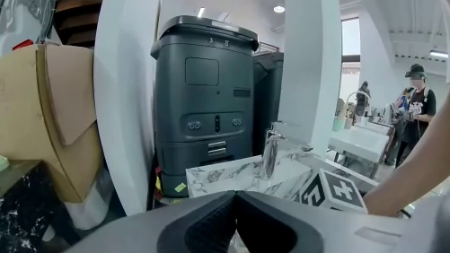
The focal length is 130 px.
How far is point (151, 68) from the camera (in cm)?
109.0
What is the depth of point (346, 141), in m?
0.661
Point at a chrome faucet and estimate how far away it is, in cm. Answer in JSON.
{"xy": [269, 155], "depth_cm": 36.9}
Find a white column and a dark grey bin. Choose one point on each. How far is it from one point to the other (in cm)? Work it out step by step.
White column: at (307, 33), depth ≈ 52.0 cm
Dark grey bin: at (210, 96), depth ≈ 62.6 cm
Gap across the image ≈ 54.3 cm
Depth gap = 62.6 - 52.0 = 10.6 cm
Straight-line distance = √(gap across the image² + depth gap²) = √(54.3² + 10.6²) = 55.3 cm
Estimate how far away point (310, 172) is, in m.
0.452
